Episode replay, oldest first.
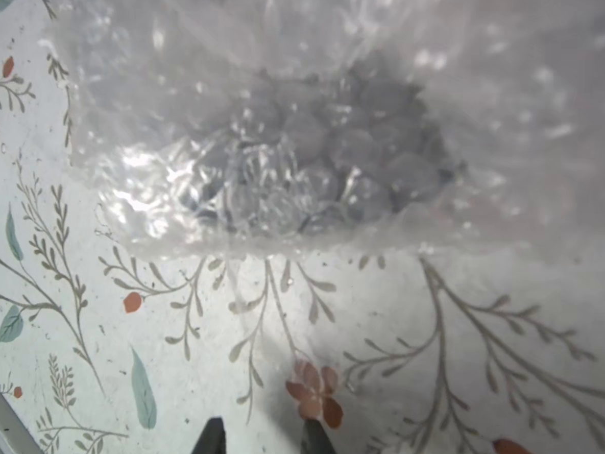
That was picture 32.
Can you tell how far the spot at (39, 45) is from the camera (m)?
0.149
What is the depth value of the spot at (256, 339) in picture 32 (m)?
0.108
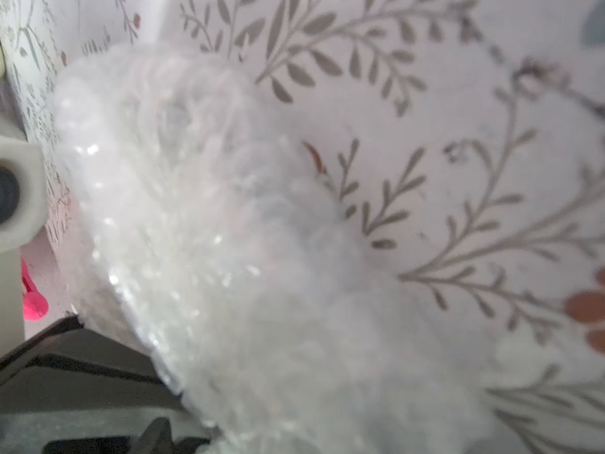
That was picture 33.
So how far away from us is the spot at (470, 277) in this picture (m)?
0.067
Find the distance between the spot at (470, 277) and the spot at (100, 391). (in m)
0.105
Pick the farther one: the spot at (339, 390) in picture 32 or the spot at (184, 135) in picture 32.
spot at (339, 390) in picture 32
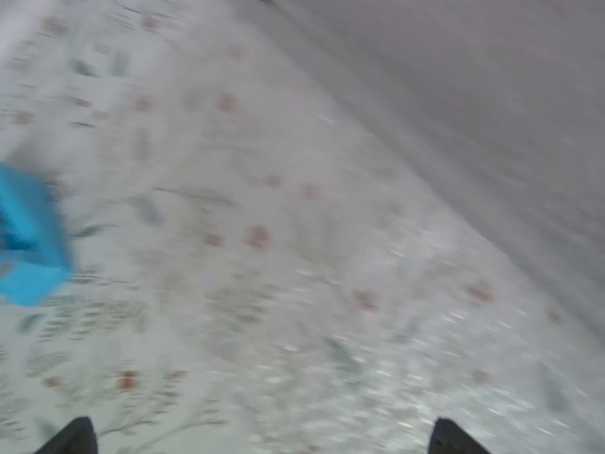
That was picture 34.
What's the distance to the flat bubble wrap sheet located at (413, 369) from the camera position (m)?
0.200
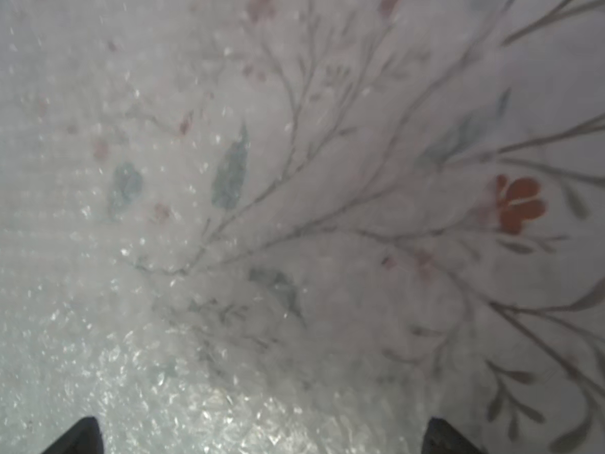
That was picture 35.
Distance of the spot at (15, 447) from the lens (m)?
0.174
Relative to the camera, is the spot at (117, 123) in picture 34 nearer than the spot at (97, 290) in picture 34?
No
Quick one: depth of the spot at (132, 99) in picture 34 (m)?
0.279
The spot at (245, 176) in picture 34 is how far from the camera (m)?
0.246
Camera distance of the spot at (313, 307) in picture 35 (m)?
0.119
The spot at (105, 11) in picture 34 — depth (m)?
0.311
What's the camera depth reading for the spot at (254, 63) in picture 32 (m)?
0.077
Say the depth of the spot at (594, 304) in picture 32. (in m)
0.078
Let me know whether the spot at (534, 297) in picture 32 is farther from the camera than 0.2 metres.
No
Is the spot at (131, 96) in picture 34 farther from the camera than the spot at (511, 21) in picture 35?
Yes
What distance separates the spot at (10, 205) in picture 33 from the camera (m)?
0.100
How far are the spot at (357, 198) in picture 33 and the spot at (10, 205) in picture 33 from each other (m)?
0.107
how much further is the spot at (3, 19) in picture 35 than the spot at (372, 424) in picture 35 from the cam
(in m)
0.085
